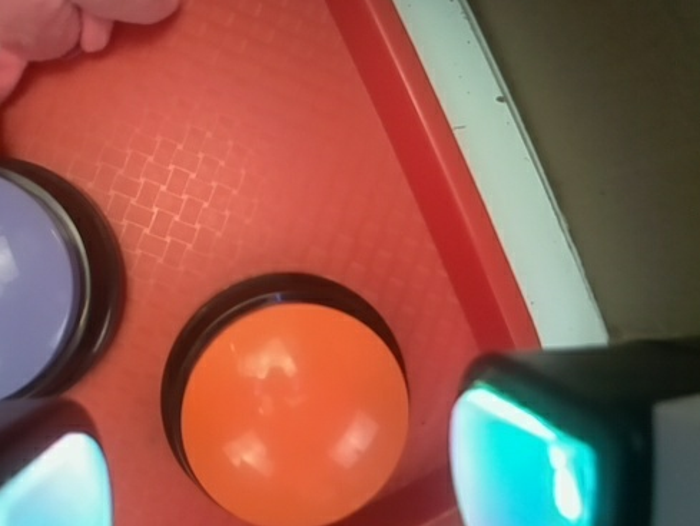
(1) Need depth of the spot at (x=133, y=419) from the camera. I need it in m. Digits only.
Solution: 0.160
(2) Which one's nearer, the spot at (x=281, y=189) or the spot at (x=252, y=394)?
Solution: spot at (x=252, y=394)
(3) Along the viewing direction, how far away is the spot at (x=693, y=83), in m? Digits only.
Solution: 0.147
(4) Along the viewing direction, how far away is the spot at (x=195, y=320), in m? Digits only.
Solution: 0.152
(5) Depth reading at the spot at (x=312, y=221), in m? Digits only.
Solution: 0.177
